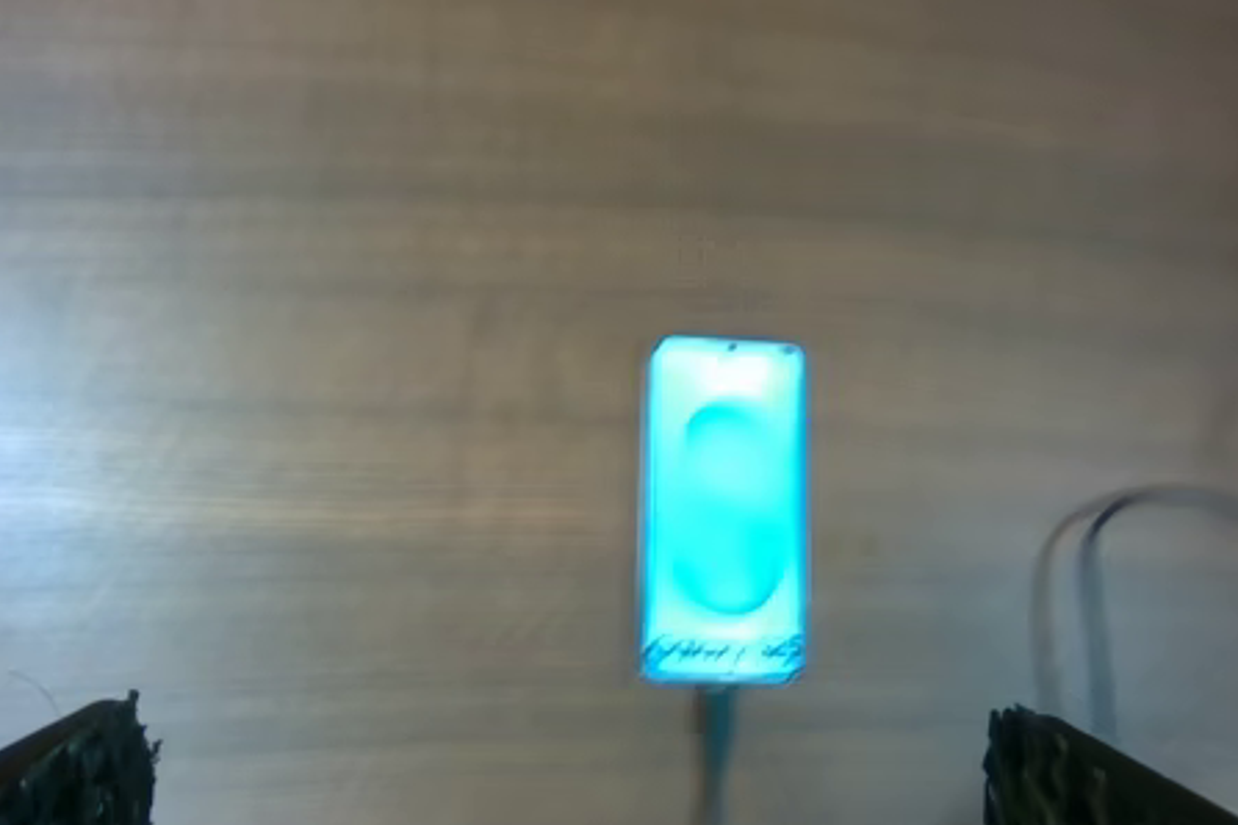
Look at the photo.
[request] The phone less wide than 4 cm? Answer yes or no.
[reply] no
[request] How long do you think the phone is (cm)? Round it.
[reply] I'd guess 15 cm.
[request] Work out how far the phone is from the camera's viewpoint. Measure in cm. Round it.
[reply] 39 cm, roughly.
